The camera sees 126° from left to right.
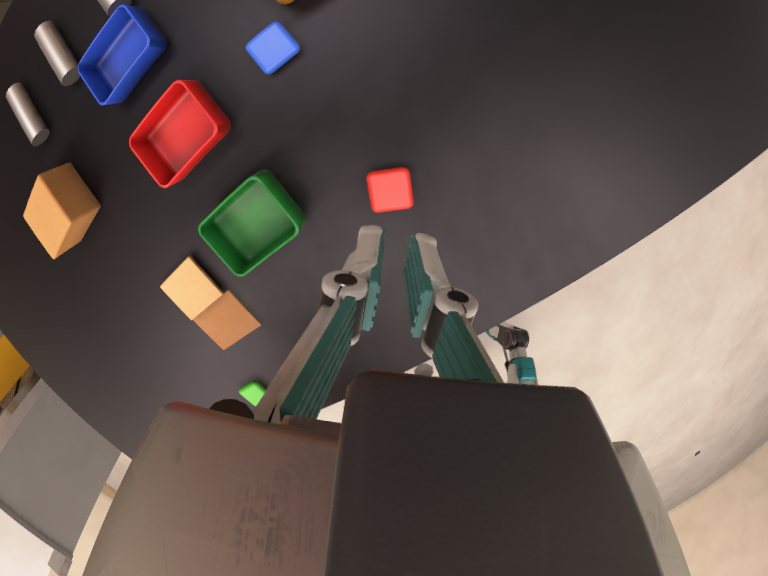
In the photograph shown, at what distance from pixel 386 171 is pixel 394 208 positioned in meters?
0.036

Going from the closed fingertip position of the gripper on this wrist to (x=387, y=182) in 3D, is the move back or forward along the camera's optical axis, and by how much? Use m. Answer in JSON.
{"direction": "forward", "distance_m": 0.134}

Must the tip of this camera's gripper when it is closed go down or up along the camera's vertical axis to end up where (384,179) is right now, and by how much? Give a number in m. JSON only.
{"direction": "up", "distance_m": 0.086}

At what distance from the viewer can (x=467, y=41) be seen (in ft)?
0.813

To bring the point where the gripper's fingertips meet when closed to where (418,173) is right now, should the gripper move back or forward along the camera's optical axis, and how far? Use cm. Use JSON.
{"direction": "forward", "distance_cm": 14.0}

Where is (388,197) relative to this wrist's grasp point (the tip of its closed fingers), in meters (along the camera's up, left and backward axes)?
(0.072, 0.001, -0.141)

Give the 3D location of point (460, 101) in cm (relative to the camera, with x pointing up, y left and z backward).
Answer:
(16.7, -6.9, -27.7)

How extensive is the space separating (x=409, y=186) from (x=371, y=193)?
3.5 centimetres

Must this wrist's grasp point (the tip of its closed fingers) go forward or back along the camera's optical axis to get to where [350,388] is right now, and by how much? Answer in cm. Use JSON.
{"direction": "back", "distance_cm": 13.6}

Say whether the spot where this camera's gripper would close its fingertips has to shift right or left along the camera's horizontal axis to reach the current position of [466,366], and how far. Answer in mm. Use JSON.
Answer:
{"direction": "right", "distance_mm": 20}

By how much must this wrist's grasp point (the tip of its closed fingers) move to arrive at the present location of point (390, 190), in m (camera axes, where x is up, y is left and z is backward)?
(0.077, -0.001, -0.138)

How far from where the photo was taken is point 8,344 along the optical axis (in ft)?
4.402

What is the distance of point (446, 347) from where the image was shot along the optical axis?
0.395 feet

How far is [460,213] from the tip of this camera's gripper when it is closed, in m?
0.184

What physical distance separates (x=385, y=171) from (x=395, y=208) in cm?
3.6

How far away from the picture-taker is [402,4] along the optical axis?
23.2cm

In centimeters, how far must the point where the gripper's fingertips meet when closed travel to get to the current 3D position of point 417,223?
17.6

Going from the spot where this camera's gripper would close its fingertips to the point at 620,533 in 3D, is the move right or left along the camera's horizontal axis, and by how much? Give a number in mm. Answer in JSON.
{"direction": "right", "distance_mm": 16}

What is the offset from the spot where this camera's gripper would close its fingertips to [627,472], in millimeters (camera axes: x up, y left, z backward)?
(-47, -42, 123)

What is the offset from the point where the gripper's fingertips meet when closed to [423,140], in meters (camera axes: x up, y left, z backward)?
(0.123, -0.031, -0.124)
